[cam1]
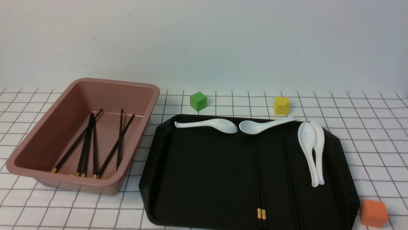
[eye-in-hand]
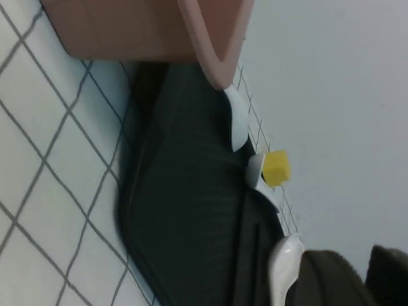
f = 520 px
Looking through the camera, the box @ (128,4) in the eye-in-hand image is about 239 mm away.
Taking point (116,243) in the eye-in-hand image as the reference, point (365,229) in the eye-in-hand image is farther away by 549 mm.
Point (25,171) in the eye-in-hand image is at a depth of 227 mm.
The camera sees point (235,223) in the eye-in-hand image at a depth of 540 mm.
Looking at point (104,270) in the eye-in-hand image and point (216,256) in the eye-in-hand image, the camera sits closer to point (104,270) in the eye-in-hand image.
